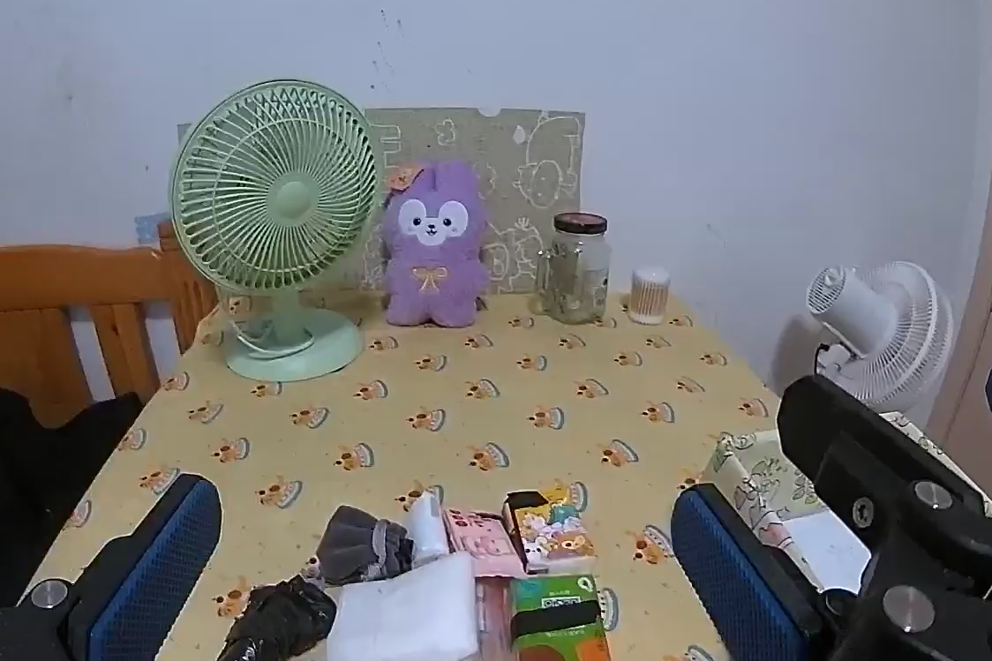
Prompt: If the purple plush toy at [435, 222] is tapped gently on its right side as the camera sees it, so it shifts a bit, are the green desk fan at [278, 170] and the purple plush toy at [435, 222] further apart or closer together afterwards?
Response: closer together

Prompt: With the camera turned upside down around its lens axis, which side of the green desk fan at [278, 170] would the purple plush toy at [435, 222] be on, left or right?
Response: left

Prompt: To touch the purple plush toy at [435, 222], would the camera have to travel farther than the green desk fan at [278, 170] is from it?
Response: yes

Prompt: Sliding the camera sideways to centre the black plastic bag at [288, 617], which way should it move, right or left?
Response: left

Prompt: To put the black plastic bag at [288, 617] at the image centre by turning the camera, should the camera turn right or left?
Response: left

